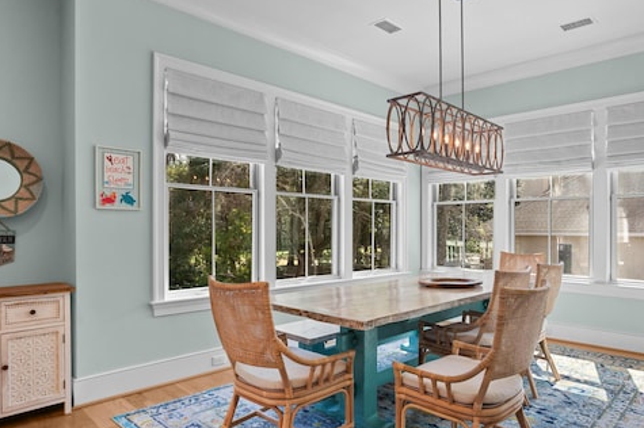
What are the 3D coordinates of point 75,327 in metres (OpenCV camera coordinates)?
(-1.76, 0.81, 3.25)

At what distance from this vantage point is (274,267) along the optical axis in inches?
174

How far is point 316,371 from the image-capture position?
2.31 m

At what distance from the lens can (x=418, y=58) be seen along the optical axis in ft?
16.8

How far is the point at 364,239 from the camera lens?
556cm

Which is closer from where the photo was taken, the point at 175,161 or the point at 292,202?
the point at 175,161

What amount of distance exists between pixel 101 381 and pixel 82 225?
1146 millimetres

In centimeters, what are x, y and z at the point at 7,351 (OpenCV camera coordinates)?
(-196, 86, 287)

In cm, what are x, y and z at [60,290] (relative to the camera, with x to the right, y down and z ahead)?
(-175, 52, 308)

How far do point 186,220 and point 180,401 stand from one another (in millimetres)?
1484

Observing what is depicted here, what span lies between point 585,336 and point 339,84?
386 cm

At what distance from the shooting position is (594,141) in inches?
184

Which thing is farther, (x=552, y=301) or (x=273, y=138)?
(x=273, y=138)

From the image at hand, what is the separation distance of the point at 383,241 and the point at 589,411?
3.24 meters

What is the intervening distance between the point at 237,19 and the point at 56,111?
1.71 m

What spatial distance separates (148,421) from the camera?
2.92 m

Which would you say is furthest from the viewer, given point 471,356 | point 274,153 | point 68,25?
point 274,153

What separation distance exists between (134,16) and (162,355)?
8.82ft

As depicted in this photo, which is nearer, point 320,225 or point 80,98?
point 80,98

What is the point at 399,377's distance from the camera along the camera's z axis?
2.25 m

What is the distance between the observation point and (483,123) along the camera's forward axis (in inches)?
152

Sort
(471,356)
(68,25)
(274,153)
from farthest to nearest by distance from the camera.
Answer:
(274,153), (68,25), (471,356)

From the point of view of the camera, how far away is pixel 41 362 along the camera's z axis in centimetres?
300
